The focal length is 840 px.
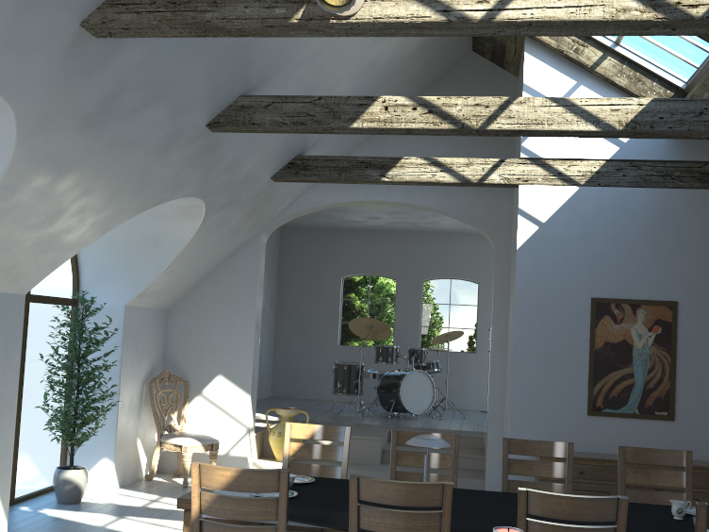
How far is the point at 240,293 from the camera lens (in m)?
9.28

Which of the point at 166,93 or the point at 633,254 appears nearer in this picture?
the point at 166,93

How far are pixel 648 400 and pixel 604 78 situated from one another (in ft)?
9.51

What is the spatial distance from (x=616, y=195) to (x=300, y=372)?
312 inches

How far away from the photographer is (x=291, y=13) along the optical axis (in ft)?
13.1

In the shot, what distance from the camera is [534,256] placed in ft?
25.0

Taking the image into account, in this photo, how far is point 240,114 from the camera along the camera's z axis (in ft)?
19.9

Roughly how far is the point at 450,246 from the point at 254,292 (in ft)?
18.5

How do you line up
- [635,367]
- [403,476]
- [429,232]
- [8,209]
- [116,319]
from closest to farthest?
[8,209]
[403,476]
[635,367]
[116,319]
[429,232]

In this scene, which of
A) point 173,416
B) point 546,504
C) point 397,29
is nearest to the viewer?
point 546,504

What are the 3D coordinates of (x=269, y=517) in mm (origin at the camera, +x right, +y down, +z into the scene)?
(-393, 1155, 3818)

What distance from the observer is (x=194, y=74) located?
5.36 metres

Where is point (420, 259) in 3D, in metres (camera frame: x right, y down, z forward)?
(1.11, -0.10, 14.21)

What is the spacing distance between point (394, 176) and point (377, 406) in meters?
5.68

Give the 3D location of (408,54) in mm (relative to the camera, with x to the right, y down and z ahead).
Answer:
(504, -1971, 7834)

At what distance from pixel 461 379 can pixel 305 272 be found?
10.6 ft

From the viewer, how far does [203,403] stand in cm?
923

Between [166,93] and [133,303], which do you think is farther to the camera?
[133,303]

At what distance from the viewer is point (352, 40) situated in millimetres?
6651

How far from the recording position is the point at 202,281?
30.7 ft

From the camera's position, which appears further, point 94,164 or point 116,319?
point 116,319

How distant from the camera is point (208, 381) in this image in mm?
9241

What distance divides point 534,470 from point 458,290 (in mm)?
8693
